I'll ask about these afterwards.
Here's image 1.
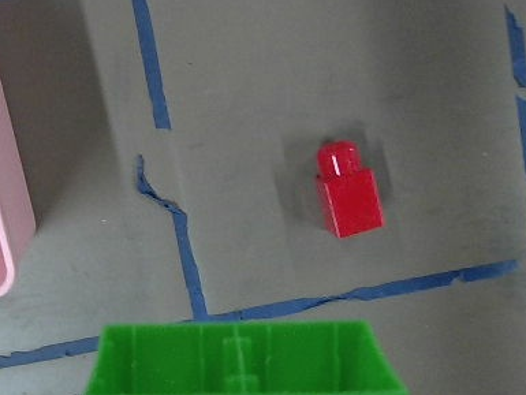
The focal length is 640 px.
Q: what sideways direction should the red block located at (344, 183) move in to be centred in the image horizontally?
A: left
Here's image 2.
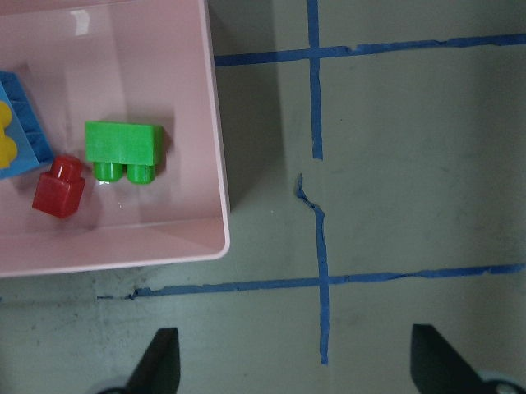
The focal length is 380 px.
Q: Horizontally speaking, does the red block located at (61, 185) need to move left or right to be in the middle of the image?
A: right
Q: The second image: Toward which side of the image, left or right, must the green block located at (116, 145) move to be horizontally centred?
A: right
